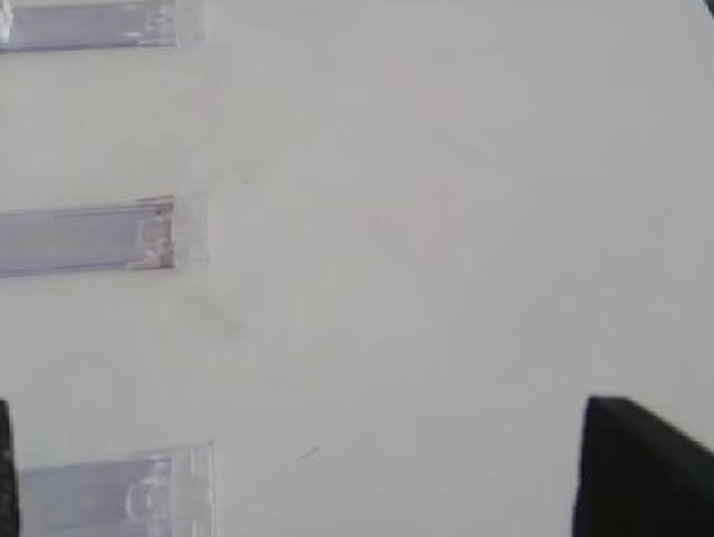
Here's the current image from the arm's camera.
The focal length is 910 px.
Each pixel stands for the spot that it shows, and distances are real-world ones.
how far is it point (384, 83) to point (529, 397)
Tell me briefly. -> It comes to 0.188 m.
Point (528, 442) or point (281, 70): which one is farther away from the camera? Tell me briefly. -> Point (281, 70), I'd say.
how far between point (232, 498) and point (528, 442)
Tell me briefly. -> I get 0.113 m.
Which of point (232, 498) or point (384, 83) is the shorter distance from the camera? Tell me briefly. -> Closer: point (232, 498)
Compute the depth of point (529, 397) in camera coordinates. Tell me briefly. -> Close to 0.363 m.
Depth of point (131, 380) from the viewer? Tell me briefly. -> Close to 0.358 m.
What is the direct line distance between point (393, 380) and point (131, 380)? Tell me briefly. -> About 0.104 m.
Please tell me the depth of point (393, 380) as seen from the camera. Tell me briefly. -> About 0.365 m from the camera.
